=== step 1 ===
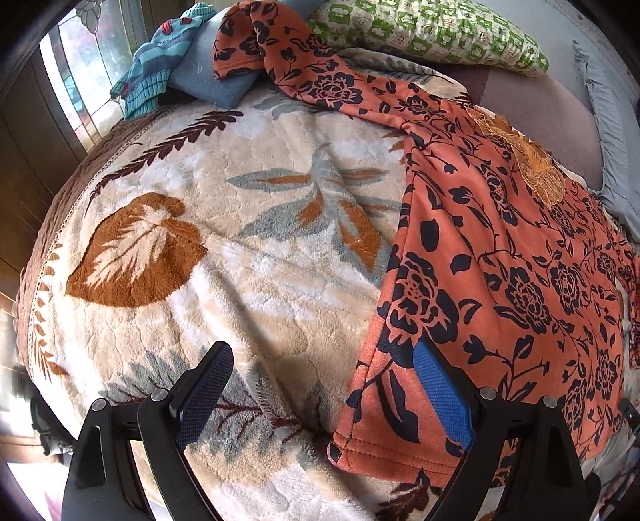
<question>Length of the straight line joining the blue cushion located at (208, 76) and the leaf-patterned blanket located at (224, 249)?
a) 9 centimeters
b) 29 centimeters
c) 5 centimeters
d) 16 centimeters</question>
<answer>b</answer>
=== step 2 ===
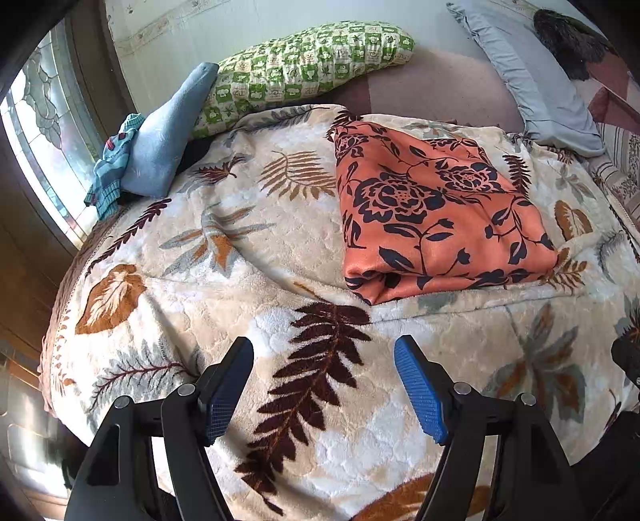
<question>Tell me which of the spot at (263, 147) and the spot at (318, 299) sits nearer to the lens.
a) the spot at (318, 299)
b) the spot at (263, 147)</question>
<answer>a</answer>
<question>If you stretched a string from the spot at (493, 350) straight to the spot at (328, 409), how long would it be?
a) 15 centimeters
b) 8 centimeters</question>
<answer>a</answer>
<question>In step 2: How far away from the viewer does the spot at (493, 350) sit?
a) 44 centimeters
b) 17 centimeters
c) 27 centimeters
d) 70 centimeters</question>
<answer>b</answer>
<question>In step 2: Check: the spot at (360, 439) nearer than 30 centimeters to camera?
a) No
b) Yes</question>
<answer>b</answer>
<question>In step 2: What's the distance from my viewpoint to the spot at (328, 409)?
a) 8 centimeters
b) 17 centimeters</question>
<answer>b</answer>
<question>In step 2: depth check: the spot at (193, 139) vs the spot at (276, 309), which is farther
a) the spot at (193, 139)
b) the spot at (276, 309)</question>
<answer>a</answer>
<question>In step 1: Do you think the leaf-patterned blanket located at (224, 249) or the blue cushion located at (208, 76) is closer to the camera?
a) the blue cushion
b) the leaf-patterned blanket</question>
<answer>b</answer>
